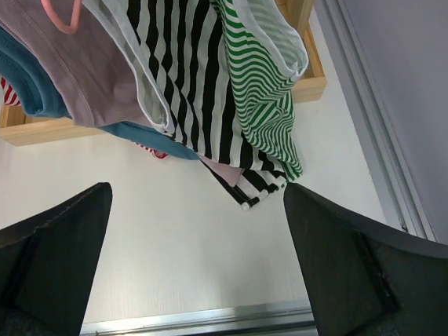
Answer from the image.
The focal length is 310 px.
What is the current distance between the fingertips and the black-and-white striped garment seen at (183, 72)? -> 21.8 centimetres
